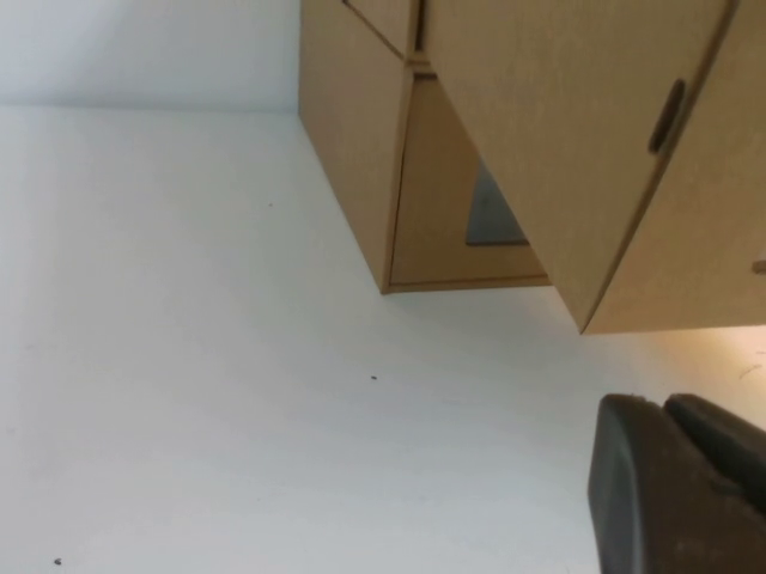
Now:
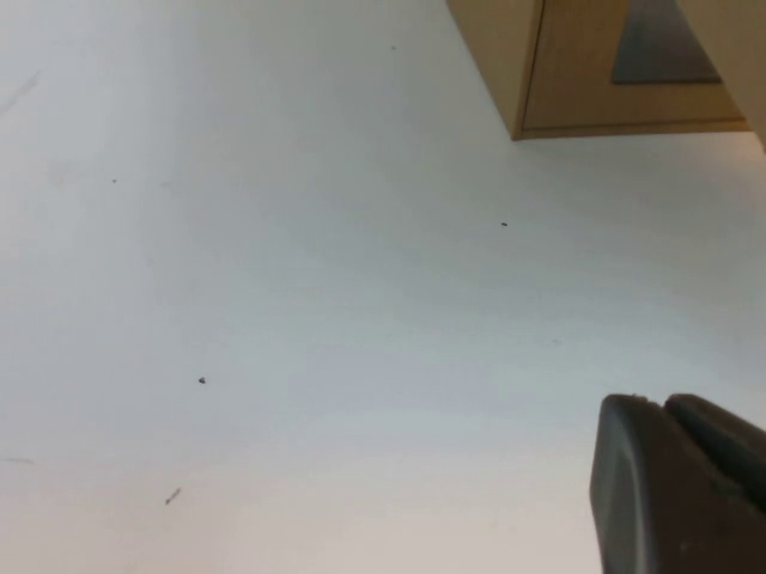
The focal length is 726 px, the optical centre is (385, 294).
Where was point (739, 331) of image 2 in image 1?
hidden
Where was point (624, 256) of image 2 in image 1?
[484, 406]
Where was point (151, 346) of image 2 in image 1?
[4, 524]
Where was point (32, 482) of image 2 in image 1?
out of view
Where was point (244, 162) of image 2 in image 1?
[115, 320]
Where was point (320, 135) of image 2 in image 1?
[194, 292]
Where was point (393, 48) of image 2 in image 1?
[269, 206]
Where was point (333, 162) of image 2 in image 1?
[207, 318]
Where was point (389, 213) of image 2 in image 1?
[262, 369]
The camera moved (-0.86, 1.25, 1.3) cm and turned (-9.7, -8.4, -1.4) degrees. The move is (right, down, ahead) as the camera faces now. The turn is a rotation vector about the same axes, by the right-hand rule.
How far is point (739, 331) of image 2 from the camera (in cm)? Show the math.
Same point in image 1: hidden, so can't triangulate
Depth by eye ≈ 26.8 cm
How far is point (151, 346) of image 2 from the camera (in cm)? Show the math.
Same point in image 1: (4, 524)
Lens distortion: small
With the camera's turn undone = (4, 524) rotated by (9.7, 8.4, 1.4) degrees = (138, 377)
Disparity in y = 377 - 346 = 31 px
Pixels from centre = 377 - 294 = 83 px
Depth = (focal length * move down - pixels from centre * move ahead) / disparity = (726 * 1.25 - 83 * 1.3) / 31 = (907.5 - 107.9) / 31 = 799.6 / 31 = 25.8 cm
